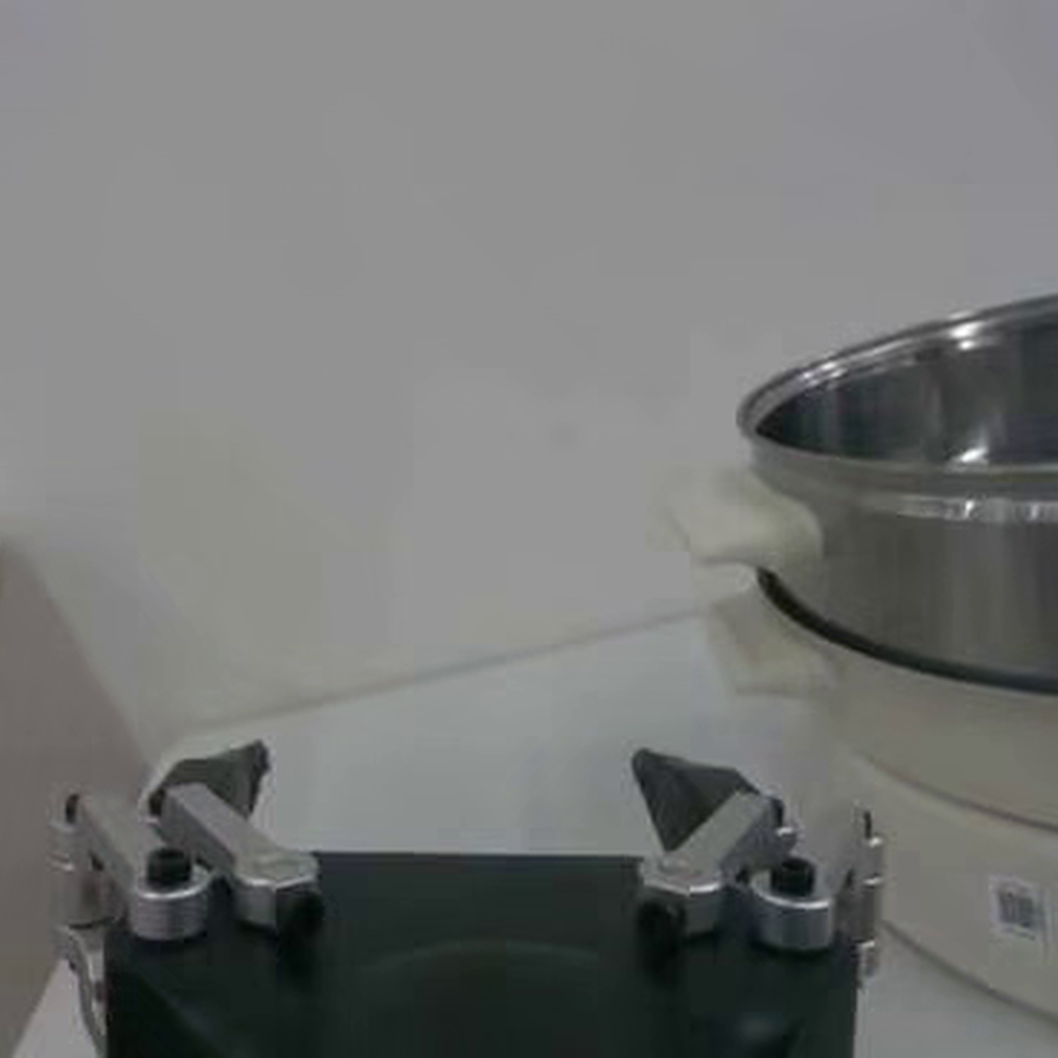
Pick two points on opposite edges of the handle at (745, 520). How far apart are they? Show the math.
Real size ≈ 4.4 cm
Edges: (684, 541), (799, 503)
Size in pixels = sqrt((799 - 684)^2 + (541 - 503)^2) = 121 px
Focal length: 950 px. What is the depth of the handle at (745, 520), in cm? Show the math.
Distance from the camera = focal length * real size / size in pixels = 950 * 4.4 / 121 = 34.5 cm
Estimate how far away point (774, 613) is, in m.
0.385
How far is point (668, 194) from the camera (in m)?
0.657
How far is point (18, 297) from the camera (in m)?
0.675
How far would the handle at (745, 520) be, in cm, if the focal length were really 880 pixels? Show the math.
Distance from the camera = focal length * real size / size in pixels = 880 * 4.4 / 121 = 32.0 cm
